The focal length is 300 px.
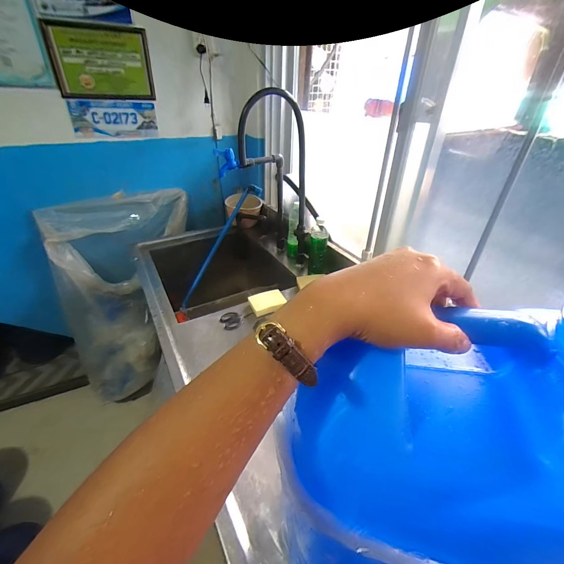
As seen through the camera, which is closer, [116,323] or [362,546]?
[362,546]

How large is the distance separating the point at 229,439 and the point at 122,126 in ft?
4.47

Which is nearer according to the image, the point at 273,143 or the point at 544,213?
the point at 544,213

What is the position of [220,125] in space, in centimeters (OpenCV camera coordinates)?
(-27.3, -69.7, 131.7)

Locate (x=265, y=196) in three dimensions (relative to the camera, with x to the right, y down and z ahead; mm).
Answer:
(-79, -405, 1396)

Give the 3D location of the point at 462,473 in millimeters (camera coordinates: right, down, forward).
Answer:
(127, 134, 207)

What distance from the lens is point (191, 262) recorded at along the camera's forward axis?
1322mm

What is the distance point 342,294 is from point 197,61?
1324mm

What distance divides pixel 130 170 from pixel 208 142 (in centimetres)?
36.8

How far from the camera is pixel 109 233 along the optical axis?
4.231 ft

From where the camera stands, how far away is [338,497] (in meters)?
0.23

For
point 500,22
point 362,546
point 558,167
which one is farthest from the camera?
point 500,22

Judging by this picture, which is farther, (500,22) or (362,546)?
(500,22)

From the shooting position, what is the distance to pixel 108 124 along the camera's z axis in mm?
1143

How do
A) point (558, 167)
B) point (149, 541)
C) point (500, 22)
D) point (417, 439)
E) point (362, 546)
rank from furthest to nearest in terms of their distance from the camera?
point (500, 22)
point (558, 167)
point (362, 546)
point (417, 439)
point (149, 541)

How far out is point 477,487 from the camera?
20.5cm

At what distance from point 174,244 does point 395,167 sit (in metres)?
0.89

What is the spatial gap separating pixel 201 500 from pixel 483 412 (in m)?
0.20

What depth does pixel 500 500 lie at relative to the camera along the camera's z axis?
20.3 centimetres

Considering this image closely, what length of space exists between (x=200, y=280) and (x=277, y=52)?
3.111 feet

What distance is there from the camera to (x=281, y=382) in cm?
17.5

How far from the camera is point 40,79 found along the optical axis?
997mm

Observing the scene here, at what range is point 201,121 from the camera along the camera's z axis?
1.25 meters
